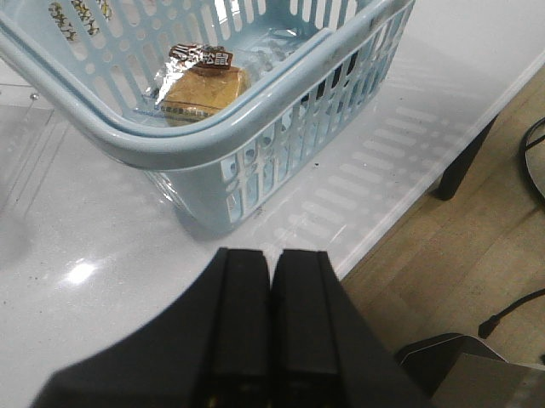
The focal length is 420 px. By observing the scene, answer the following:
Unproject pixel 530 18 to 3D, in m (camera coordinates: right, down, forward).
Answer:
(0.314, -0.204, 0.513)

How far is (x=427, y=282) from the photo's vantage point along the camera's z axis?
1133 millimetres

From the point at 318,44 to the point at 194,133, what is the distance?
0.089 meters

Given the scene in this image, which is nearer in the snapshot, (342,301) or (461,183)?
(342,301)

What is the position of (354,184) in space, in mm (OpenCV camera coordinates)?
(79, 0, 405)

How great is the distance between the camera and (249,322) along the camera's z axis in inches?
3.30

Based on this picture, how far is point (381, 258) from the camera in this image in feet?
3.851

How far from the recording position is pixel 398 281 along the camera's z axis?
3.737 feet

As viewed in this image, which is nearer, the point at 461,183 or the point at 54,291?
the point at 54,291

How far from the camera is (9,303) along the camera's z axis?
359mm

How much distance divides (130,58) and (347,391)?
1.290 ft

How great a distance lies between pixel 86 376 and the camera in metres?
0.065

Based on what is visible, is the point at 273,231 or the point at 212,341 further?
the point at 273,231

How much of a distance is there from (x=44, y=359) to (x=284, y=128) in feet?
0.864

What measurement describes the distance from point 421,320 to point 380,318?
0.346 feet

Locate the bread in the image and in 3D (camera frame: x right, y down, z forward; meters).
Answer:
(203, 83), at (-0.069, -0.100, 0.412)

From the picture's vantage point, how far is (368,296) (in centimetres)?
112.4

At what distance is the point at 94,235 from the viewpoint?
0.389 meters
